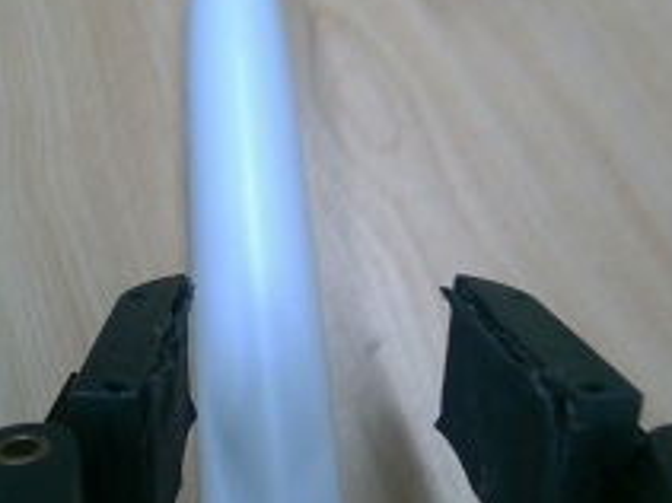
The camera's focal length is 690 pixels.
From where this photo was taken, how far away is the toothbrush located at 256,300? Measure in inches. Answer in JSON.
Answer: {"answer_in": 5.0}
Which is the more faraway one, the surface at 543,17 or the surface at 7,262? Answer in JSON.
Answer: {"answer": "surface at 543,17"}
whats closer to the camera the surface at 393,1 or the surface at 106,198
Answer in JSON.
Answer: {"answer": "surface at 106,198"}
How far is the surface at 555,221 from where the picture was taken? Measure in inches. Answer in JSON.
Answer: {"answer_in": 6.3}
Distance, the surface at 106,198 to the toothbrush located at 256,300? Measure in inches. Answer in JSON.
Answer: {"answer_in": 2.1}
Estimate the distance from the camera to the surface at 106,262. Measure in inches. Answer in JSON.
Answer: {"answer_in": 5.9}
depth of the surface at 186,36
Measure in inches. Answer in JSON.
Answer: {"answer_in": 7.0}
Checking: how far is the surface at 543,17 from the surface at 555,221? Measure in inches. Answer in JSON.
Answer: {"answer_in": 2.3}
